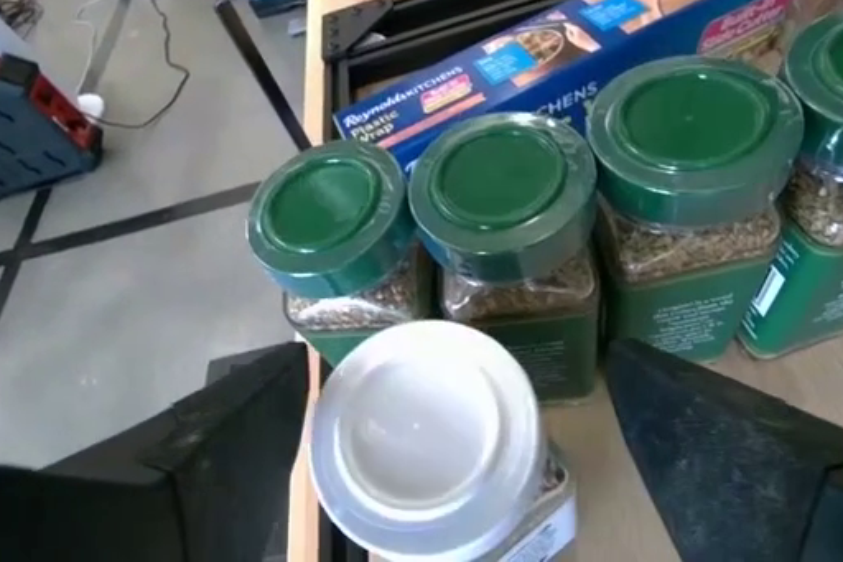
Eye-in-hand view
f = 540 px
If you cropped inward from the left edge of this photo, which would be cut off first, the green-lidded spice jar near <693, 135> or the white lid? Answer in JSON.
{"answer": "the white lid"}

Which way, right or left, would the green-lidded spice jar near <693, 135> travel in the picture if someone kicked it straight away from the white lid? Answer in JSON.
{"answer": "right"}

